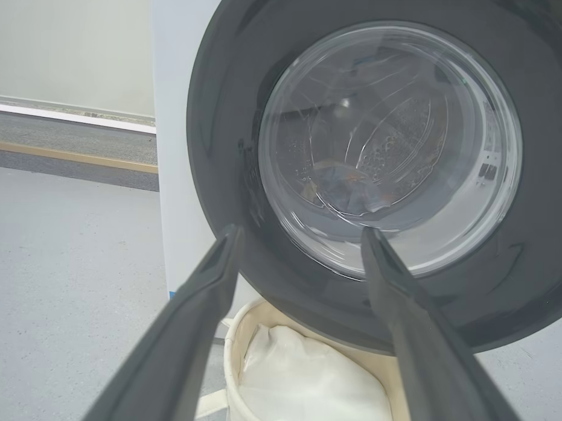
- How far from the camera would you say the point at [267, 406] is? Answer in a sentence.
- The point at [267, 406] appears at a camera distance of 47.3 cm.
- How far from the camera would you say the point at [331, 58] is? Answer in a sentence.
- The point at [331, 58] appears at a camera distance of 37.4 cm.
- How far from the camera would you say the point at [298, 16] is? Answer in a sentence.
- The point at [298, 16] appears at a camera distance of 33.8 cm.
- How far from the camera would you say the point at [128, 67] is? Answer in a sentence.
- The point at [128, 67] appears at a camera distance of 126.1 cm.
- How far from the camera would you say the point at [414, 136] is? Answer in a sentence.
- The point at [414, 136] appears at a camera distance of 43.1 cm.
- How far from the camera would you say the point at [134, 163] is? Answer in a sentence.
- The point at [134, 163] appears at a camera distance of 118.2 cm.
